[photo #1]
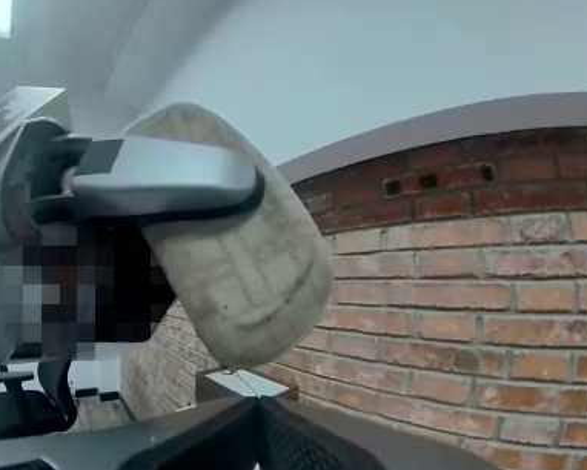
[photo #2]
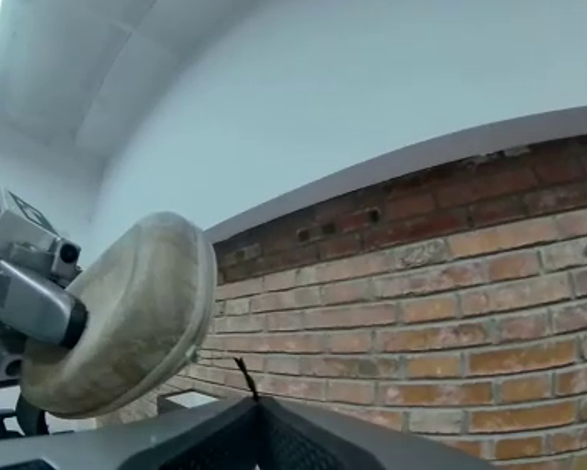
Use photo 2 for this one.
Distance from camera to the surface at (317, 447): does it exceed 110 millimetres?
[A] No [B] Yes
[A]

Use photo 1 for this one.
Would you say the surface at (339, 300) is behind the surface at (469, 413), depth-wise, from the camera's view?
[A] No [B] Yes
[B]

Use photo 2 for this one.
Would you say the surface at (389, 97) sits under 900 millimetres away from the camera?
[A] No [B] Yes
[B]

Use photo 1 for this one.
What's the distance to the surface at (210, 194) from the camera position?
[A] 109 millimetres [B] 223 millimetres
[A]

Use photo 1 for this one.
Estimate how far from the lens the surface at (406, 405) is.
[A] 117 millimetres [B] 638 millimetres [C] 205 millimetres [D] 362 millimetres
[D]

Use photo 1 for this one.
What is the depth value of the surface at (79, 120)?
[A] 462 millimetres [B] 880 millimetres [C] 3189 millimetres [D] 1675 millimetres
[D]

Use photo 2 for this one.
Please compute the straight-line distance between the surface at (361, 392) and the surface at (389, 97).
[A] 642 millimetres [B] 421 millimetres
[A]

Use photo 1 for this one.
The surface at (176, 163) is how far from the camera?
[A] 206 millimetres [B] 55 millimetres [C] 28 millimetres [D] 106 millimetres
[D]

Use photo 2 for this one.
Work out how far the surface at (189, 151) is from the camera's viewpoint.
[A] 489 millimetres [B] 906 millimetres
[B]

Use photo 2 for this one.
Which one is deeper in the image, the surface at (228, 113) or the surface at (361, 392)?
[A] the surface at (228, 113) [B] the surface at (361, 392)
[A]

